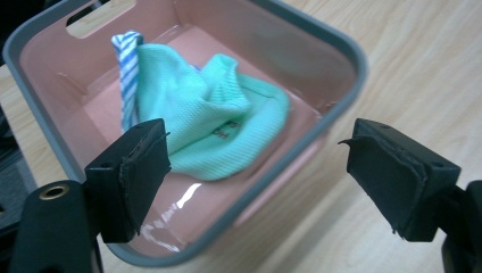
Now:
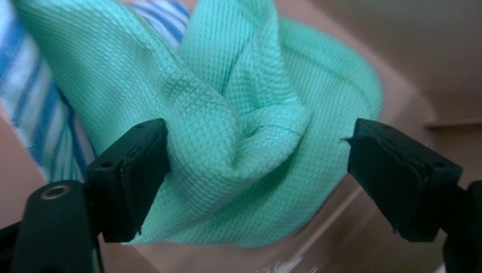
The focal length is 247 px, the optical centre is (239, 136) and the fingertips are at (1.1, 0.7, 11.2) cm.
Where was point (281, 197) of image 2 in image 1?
[234, 144]
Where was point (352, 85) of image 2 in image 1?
[274, 98]
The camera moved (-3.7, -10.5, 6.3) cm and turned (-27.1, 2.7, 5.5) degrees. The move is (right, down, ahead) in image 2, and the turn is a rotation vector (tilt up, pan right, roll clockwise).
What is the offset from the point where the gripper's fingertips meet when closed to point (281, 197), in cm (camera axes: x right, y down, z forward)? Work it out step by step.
In image 1: (234, 144)
Lens distortion: small
Without the rotation = (234, 144) rotated by (27.1, -2.7, -5.5) degrees = (216, 21)
Parallax in y = 21 − 197 = -176 px
Pixels from centre = 21 − 136 = -115 px
Depth = (focal length × move down − pixels from centre × move ahead) ÷ parallax = (247 × (-10.5) − (-115) × 6.3) ÷ (-176) = (-2593.5 − (-724.5)) ÷ (-176) = -1869 ÷ (-176) = 10.6 cm
Right of the camera = (x − centre x) × depth ÷ focal length = (281 − 239) × 10.6 ÷ 247 = 1.8 cm
Down from the camera = (y − centre y) × depth ÷ focal length = (197 − 136) × 10.6 ÷ 247 = 2.6 cm
From the fingertips = (right, down, depth) − fingertips = (1.8, 2.6, 10.6) − (1.1, 0.7, 11.2) = (0.7, 1.9, -0.6) cm
Would the fingertips close on that exact spot? maybe
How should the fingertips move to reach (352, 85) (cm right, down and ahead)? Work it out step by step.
In image 1: (274, 98)
Lens distortion: small
Without the rotation = (274, 98) rotated by (27.1, -2.7, -5.5) degrees = (257, -45)
Parallax in y = -45 − 85 = -130 px
Pixels from centre = -45 − 136 = -181 px
Depth = (focal length × move down − pixels from centre × move ahead) ÷ parallax = (247 × (-10.5) − (-181) × 6.3) ÷ (-130) = (-2593.5 − (-1140.3)) ÷ (-130) = -1453.2 ÷ (-130) = 11.2 cm
Right of the camera = (x − centre x) × depth ÷ focal length = (352 − 239) × 11.2 ÷ 247 = 5.1 cm
Down from the camera = (y − centre y) × depth ÷ focal length = (85 − 136) × 11.2 ÷ 247 = -2.3 cm
From the fingertips = (right, down, depth) − fingertips = (5.1, -2.3, 11.2) − (1.1, 0.7, 11.2) = (4.0, -3.0, 0.0) cm
Would the fingertips close on that exact spot? no
